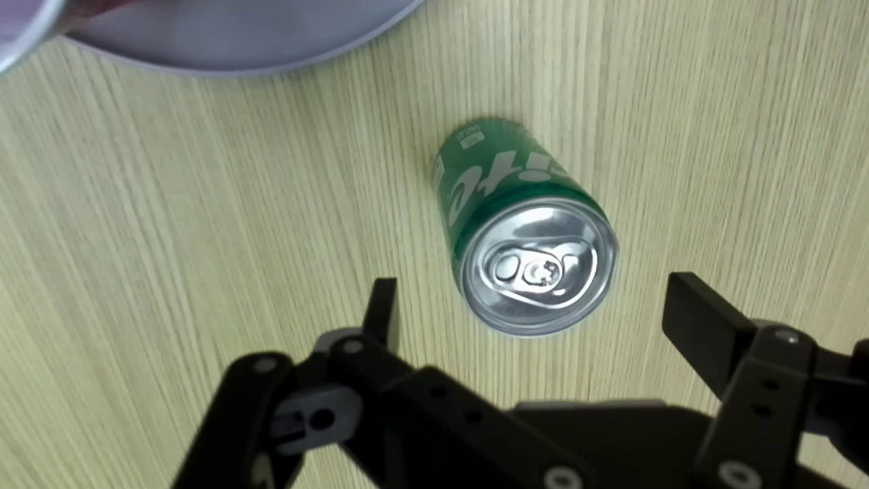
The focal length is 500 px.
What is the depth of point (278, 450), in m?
0.099
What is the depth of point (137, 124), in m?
0.229
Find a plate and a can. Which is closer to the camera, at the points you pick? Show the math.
Plate: at (251, 34), depth ≈ 21.1 cm
Can: at (523, 224), depth ≈ 15.9 cm
Comparison: 15.9 < 21.1
Answer: can
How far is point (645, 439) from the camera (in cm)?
8.5
